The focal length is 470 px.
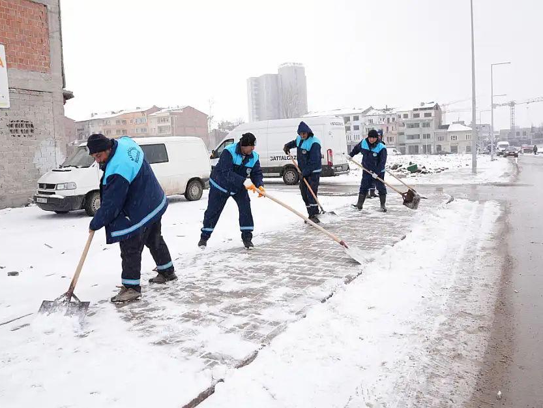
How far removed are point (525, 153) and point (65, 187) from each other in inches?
2974

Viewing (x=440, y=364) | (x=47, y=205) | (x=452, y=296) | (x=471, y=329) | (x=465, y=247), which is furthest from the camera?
(x=47, y=205)

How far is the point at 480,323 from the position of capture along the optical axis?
4.19m

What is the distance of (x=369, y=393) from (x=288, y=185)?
15.8m

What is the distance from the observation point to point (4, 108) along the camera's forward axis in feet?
40.4

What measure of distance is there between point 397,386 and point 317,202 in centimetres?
613

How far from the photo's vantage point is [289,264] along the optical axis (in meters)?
6.08

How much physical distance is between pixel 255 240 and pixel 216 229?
52.2 inches

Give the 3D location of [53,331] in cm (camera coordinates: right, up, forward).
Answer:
(-191, -112, 403)

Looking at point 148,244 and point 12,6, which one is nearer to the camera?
point 148,244

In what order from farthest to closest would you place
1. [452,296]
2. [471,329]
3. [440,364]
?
[452,296] → [471,329] → [440,364]

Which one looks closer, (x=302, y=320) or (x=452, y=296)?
(x=302, y=320)

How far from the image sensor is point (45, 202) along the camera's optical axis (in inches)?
423

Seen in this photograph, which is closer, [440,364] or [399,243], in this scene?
[440,364]

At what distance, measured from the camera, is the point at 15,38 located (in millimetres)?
12622

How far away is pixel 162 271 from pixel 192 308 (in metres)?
1.00

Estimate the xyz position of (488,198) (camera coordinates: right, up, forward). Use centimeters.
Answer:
(600, 16, 1313)

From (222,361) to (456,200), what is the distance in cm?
1063

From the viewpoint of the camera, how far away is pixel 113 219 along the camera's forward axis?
456 centimetres

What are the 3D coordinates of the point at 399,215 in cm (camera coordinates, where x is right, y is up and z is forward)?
(268, -23, 989)

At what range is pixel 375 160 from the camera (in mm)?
10462

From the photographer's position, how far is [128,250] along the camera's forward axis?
15.7ft

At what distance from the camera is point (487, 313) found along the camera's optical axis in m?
4.42
